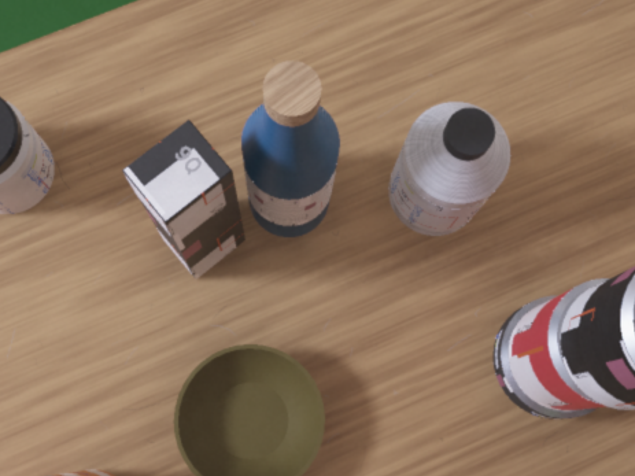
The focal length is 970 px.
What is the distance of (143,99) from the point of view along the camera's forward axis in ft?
2.401

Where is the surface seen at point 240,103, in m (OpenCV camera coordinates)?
(-0.058, -0.102, 0.734)

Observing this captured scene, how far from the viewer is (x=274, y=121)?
51.1 cm

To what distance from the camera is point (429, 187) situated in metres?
0.617

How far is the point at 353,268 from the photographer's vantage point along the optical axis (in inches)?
28.00

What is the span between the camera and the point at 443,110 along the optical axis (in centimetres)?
62.2

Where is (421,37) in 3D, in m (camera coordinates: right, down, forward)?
(0.081, -0.155, 0.750)

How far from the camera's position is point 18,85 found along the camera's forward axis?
73.1cm

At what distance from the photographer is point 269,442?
68.0 cm

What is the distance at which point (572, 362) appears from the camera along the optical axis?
1.762 feet

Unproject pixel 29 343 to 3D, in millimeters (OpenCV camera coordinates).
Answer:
(-206, 76, 692)

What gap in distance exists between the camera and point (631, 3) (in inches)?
30.00

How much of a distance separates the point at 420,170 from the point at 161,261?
0.210 metres
